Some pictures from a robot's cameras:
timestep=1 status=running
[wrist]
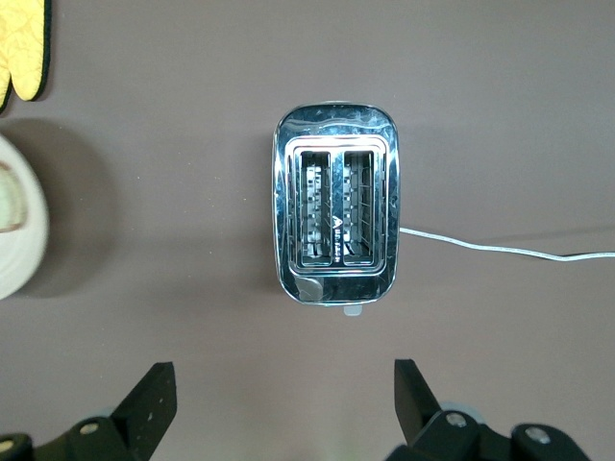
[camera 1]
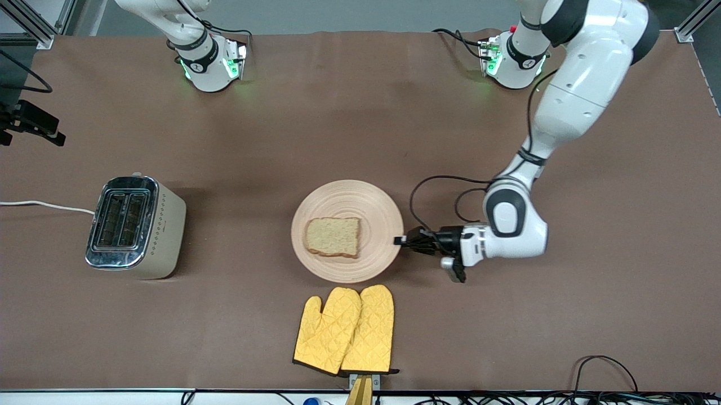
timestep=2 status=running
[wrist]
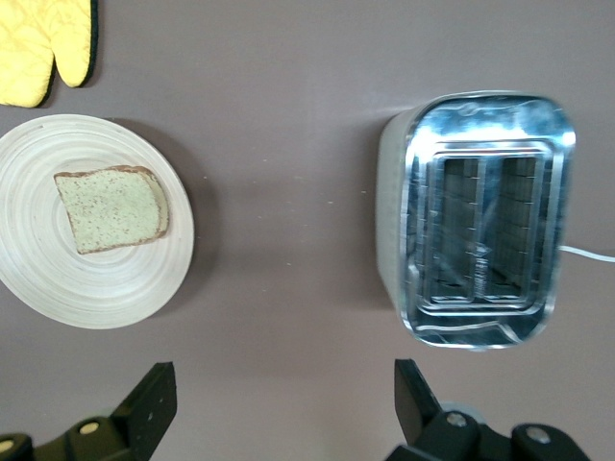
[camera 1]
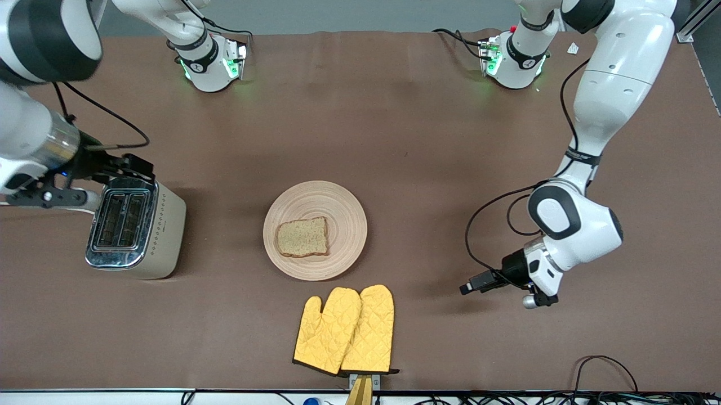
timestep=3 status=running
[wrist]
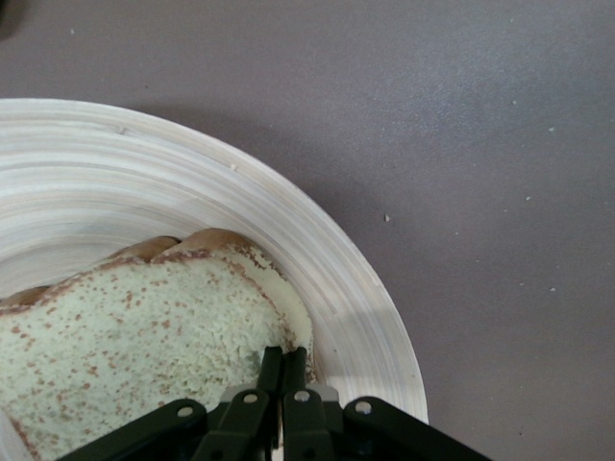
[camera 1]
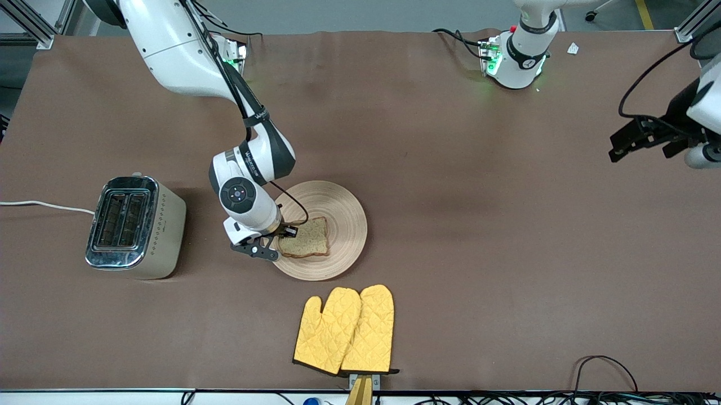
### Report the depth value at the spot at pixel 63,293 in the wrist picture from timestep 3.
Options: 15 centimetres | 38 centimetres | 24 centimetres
15 centimetres

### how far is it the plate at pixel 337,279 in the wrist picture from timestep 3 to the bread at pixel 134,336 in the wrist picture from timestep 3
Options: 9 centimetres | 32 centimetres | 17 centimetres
9 centimetres

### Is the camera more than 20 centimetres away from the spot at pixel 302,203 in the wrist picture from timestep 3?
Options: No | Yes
No

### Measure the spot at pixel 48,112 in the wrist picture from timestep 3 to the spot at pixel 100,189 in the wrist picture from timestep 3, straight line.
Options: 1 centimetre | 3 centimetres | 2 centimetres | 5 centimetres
3 centimetres

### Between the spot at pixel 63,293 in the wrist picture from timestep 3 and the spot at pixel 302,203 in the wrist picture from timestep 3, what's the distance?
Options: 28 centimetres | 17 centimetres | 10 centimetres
10 centimetres

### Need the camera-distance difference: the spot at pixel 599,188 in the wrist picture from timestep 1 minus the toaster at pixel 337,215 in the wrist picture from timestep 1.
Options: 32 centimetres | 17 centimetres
17 centimetres

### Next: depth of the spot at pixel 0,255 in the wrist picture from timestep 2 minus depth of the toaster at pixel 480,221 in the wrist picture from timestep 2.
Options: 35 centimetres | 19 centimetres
19 centimetres

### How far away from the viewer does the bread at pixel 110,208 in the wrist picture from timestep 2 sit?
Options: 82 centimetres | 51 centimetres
51 centimetres

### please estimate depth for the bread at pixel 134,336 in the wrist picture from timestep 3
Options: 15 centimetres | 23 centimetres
15 centimetres

